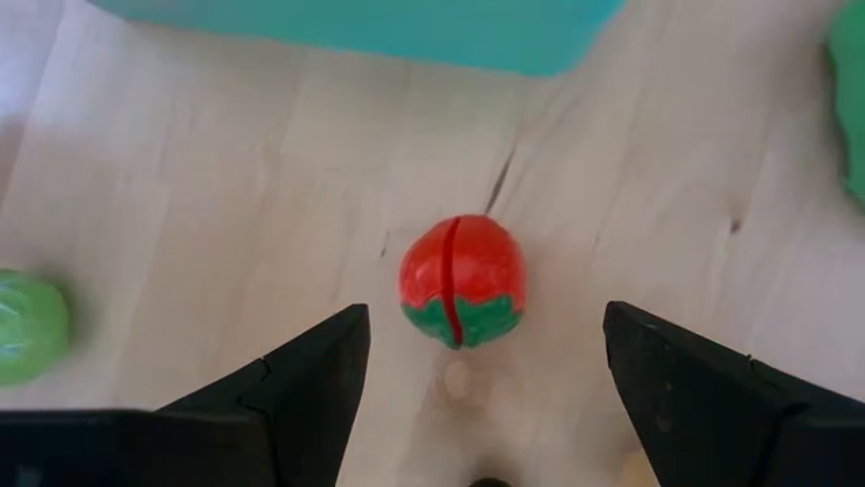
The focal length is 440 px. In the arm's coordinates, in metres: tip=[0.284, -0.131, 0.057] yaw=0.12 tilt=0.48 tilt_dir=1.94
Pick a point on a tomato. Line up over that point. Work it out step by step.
Tomato: pixel (461, 280)
Spot straight below the gripper: (479, 321)
Offset right in the picture ≈ -0.005 m
Offset up in the picture ≈ 0.012 m
Picture right, in the arm's axes = (cos(yaw), sin(yaw)) = (cos(0.12), sin(0.12)) = (0.993, 0.120)
Picture up, in the arm's axes = (-sin(yaw), cos(yaw)) = (-0.120, 0.993)
Move = offset right × picture right + offset up × picture up = -0.005 × (0.993, 0.120) + 0.012 × (-0.120, 0.993) = (-0.006, 0.011) m
New position = tip + move = (0.284, -0.131) + (-0.006, 0.011) = (0.278, -0.120) m
Distance to move = √((-0.006)² + 0.011²) = 0.013 m
Lined up before moving (within 0.02 m)? 0.013 < 0.02, so yes
